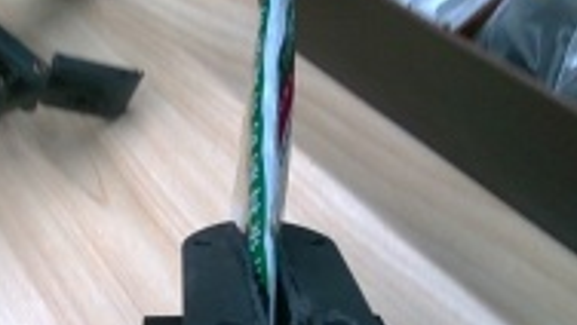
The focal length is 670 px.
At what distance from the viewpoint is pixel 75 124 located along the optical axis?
11.60 inches

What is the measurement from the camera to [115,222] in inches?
10.21

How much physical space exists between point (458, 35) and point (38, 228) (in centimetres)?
17.5

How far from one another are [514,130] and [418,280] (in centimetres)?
5.7

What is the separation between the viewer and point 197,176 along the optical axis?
10.48 inches

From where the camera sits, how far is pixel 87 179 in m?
0.275

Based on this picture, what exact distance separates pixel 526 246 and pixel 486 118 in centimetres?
4.8

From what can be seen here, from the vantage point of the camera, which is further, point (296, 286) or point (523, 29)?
point (523, 29)

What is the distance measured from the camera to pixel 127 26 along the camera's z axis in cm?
32.7

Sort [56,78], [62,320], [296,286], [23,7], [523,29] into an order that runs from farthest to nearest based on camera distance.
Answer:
1. [23,7]
2. [56,78]
3. [62,320]
4. [523,29]
5. [296,286]

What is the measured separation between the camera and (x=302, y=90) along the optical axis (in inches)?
11.11

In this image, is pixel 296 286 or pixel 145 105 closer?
pixel 296 286

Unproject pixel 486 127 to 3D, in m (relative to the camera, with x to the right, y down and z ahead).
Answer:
(0.059, -0.010, 0.214)

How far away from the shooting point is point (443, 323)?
0.216 metres

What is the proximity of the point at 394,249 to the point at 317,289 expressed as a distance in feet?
0.500

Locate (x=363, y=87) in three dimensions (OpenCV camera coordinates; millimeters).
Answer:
(27, -28, 264)

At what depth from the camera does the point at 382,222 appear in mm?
240
